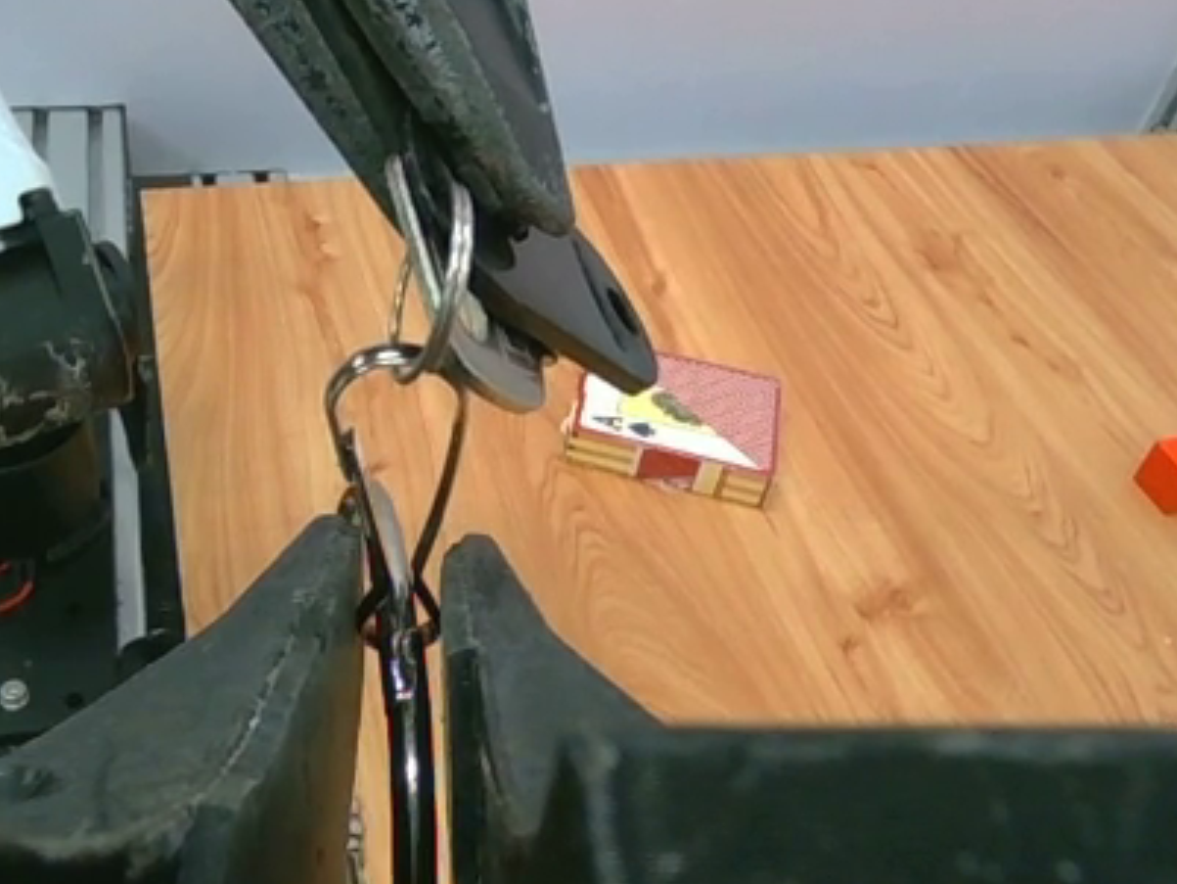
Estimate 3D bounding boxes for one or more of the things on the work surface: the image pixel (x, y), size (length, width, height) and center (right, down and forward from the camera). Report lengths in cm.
1. playing card box: [708, 430], [8.9, 6.4, 2.1], [4.0, -0.8, 57.8] cm

